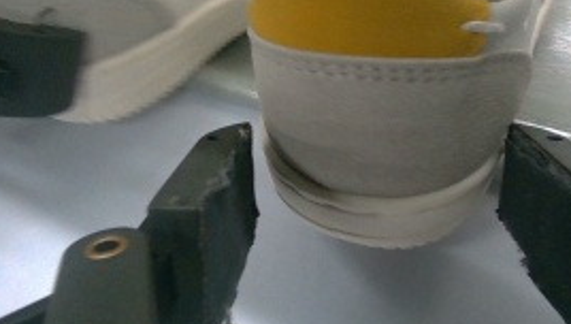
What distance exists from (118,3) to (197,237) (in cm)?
9.3

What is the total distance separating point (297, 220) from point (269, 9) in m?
0.07

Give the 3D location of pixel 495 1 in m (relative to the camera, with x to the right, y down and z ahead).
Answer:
(0.035, -0.027, 0.072)

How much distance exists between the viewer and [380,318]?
0.397 ft

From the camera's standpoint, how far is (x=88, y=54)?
0.14 m

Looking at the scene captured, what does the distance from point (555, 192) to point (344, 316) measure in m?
0.07

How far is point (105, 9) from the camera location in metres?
0.14

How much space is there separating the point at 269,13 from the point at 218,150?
0.086 feet

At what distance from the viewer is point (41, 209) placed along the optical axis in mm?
163

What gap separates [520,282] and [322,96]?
0.08m

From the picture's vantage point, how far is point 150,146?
6.60 inches

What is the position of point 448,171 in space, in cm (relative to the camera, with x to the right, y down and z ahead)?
(3.1, 0.2, 8.6)

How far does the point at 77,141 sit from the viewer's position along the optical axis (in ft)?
0.58

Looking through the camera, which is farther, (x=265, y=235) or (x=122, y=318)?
(x=265, y=235)

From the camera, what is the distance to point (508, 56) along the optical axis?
7.7 cm

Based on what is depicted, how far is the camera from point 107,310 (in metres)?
0.06

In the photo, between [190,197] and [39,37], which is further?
[39,37]

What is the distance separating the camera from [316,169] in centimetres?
9.1

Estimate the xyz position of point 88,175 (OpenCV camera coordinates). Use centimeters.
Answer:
(-6.6, 0.4, 16.7)

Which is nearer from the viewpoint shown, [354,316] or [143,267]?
[143,267]

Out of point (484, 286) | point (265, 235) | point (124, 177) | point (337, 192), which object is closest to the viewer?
point (337, 192)

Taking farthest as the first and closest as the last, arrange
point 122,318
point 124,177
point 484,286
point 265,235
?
point 124,177
point 265,235
point 484,286
point 122,318

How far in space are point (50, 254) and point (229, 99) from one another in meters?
0.07
